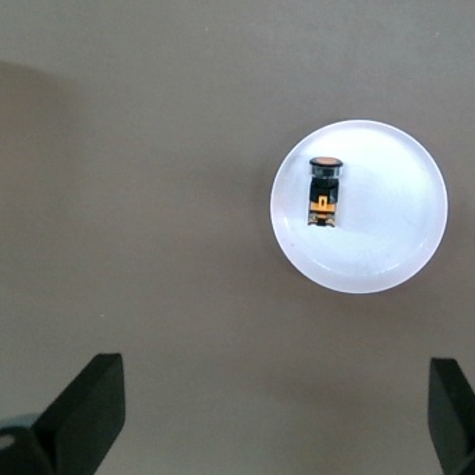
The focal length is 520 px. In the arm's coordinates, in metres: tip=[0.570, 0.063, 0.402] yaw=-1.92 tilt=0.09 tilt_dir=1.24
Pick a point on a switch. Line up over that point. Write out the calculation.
Switch: pixel (324, 194)
Going straight down, the gripper lands at: (333, 197)
Gap right in the picture ≈ -0.010 m
Gap up in the picture ≈ 0.003 m
Picture right, in the arm's axes = (cos(yaw), sin(yaw)) = (cos(-1.92), sin(-1.92)) = (-0.342, -0.940)
Picture up, in the arm's axes = (-sin(yaw), cos(yaw)) = (0.940, -0.342)
Move = gap right × picture right + gap up × picture up = -0.010 × (-0.342, -0.940) + 0.003 × (0.940, -0.342) = (0.006, 0.008) m
New position = tip + move = (0.570, 0.063) + (0.006, 0.008) = (0.576, 0.071) m
Length of the move = √(0.006² + 0.008²) = 0.010 m
Lined up already (within 0.02 m)? 0.010 < 0.02, so yes
